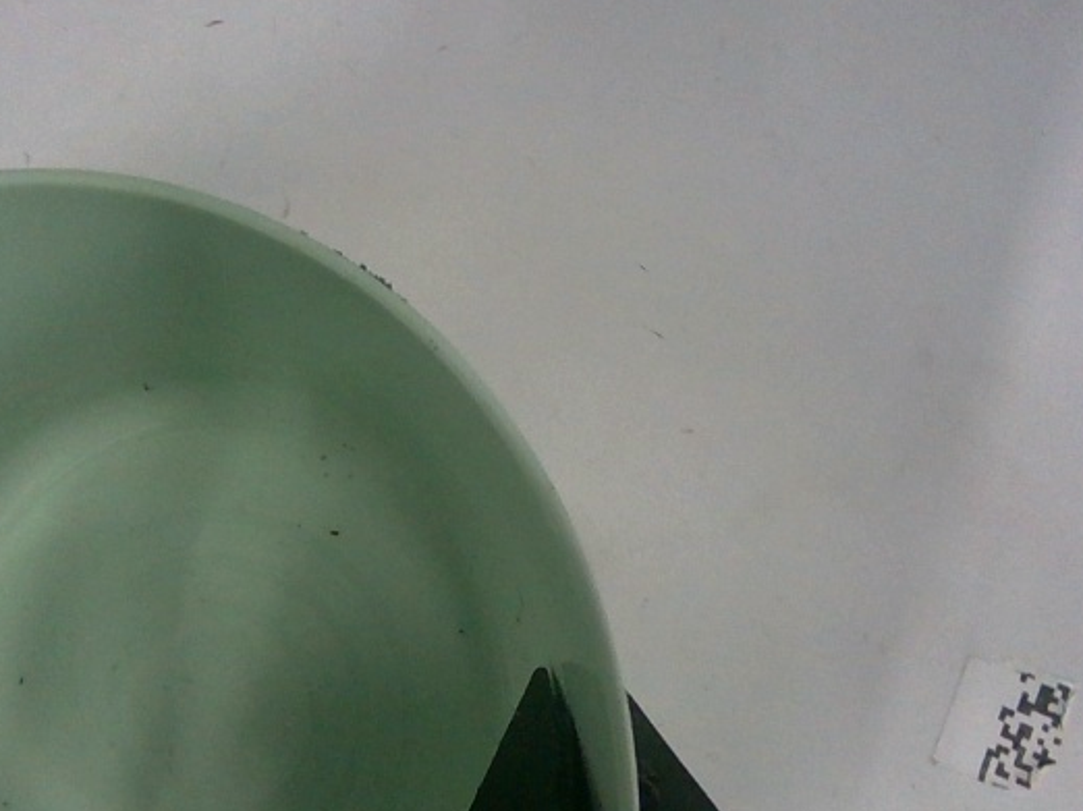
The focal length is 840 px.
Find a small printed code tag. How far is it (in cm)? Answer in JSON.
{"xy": [1003, 739], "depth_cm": 12.7}
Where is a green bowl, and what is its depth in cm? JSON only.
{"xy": [204, 573], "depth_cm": 12.0}
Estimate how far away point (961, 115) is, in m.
0.139
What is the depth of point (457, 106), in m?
0.136
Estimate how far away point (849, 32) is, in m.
0.141
